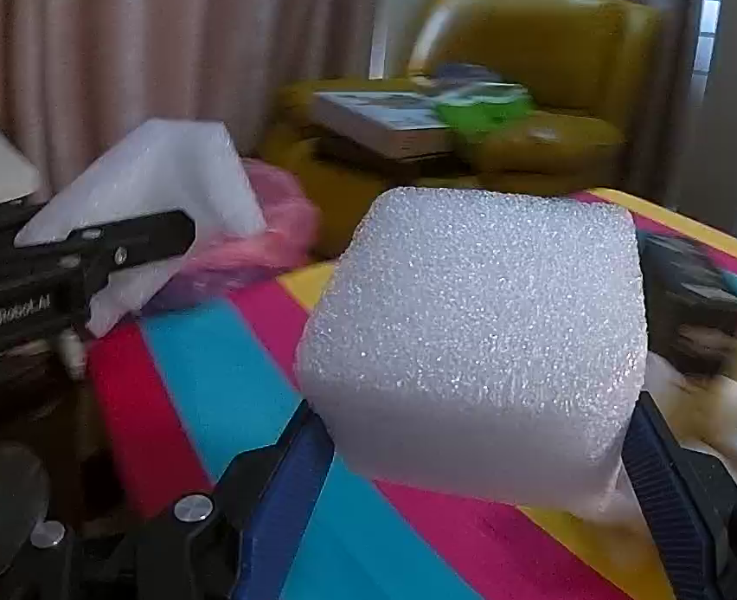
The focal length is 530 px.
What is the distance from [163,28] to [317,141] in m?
0.519

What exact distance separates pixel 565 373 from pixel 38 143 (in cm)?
121.2

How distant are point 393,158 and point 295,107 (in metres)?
0.421

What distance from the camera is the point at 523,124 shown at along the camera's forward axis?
113.7 centimetres

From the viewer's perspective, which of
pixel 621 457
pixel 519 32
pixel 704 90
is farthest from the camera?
pixel 519 32

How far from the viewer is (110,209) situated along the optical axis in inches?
7.25

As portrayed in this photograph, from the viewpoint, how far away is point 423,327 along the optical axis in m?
0.110

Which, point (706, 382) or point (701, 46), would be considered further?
point (701, 46)

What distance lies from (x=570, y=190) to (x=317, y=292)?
94.0 cm

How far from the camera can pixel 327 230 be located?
4.260 feet

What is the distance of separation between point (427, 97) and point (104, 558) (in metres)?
1.544

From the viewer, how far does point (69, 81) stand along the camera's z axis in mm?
1017

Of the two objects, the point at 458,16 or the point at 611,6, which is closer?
the point at 611,6

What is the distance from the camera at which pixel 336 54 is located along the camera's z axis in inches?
66.63

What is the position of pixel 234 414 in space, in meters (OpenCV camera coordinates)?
(-0.072, 0.060, 0.273)

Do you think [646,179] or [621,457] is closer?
[621,457]

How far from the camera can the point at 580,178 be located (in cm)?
117.0

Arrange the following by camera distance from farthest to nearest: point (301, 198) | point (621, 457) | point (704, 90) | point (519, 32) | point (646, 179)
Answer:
point (646, 179) > point (519, 32) > point (704, 90) > point (301, 198) > point (621, 457)

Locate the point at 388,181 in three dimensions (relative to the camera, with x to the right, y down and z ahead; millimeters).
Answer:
(44, -275, 1225)

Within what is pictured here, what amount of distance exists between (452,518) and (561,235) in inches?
5.87

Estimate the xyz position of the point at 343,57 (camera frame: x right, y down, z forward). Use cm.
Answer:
(-11.1, -82.0, 169.9)

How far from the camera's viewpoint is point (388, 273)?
121mm

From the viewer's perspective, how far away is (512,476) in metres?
0.111
